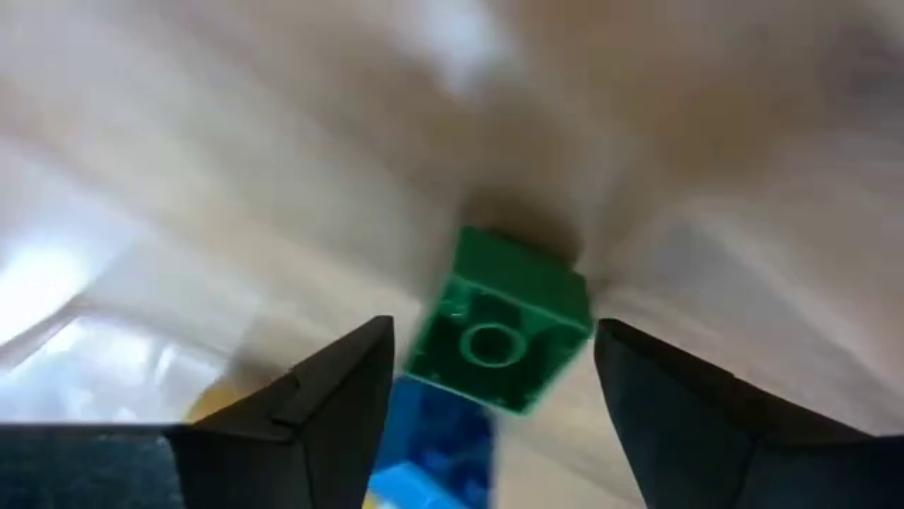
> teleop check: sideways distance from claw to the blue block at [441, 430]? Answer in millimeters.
left: 14 mm
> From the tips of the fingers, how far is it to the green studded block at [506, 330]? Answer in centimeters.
about 1.7 cm
